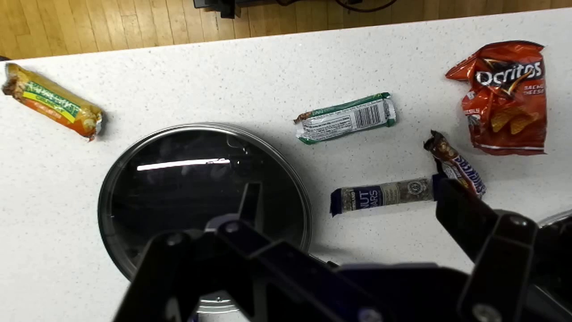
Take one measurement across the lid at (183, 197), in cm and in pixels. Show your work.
Real size ≈ 26.4 cm
Edges: (98, 212), (299, 178)
Size in the image = √((299 - 98)² + (212 - 178)²) = 204 px
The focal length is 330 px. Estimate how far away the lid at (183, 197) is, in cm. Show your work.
Distance from the camera = focal length × real size / size in the image = 330 × 26.4 / 204 = 42.7 cm
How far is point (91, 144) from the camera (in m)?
0.458
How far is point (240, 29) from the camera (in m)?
1.209
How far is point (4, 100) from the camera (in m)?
0.438
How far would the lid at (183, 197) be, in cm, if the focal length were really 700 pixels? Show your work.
Distance from the camera = focal length × real size / size in the image = 700 × 26.4 / 204 = 90.6 cm
